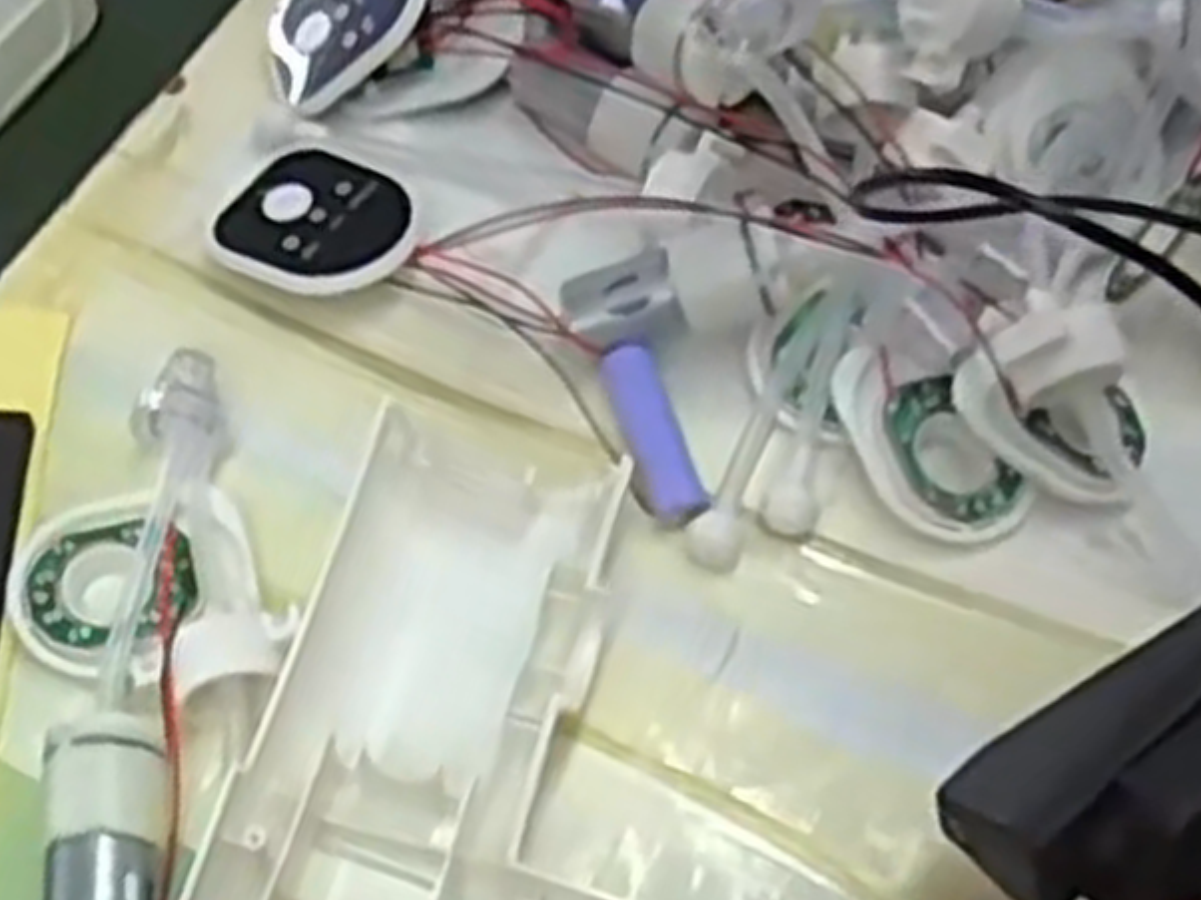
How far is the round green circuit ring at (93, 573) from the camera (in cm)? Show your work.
Edge pixels: (15, 589), (200, 589)
Real size ≈ 4.4 cm
Size in pixels = 200 - 15 = 185 px
Focal length ≈ 1600 px
Depth = focal length * real size / size in pixels = 1600 * 4.4 / 185 = 38.1 cm
